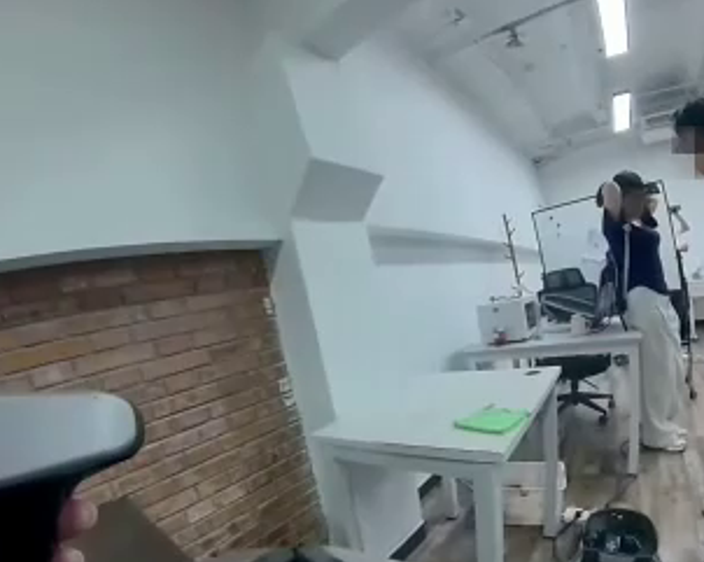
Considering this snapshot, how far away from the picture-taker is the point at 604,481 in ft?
4.906

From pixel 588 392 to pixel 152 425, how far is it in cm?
302.3

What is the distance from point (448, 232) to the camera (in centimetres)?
227.8

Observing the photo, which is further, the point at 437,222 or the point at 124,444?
the point at 437,222

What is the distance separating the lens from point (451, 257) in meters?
2.617

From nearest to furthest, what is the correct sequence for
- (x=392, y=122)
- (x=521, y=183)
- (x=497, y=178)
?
1. (x=392, y=122)
2. (x=497, y=178)
3. (x=521, y=183)

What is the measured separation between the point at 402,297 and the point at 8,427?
1.963 metres

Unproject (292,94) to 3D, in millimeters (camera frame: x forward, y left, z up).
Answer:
(1134, 176, 615)

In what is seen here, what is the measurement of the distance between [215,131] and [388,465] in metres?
1.158

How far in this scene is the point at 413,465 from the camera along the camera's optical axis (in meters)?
0.786

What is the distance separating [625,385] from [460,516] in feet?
7.883

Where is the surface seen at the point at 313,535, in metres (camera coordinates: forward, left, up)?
(1.152, 0.130, -0.995)

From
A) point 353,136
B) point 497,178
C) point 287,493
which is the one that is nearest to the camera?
point 287,493

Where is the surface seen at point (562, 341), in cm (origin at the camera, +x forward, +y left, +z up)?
(180.9, -115.4, -27.8)

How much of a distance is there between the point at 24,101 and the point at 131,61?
369mm

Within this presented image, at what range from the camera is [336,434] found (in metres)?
0.968

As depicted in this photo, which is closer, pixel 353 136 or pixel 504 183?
pixel 353 136

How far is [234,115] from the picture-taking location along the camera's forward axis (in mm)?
1210

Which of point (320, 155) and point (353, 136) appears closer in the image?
point (320, 155)

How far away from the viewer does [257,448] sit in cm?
108.0

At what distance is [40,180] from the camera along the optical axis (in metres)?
0.680

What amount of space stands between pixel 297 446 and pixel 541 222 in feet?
10.049

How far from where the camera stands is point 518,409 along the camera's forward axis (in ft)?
2.891
